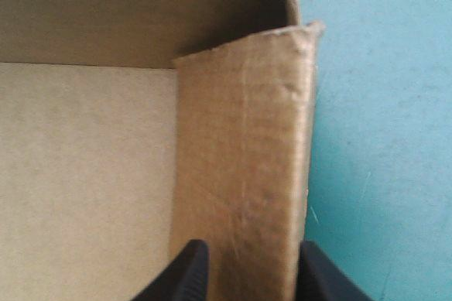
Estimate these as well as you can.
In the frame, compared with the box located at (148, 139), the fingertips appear lower.
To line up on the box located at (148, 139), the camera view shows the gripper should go up.
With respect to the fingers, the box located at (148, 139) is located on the left.
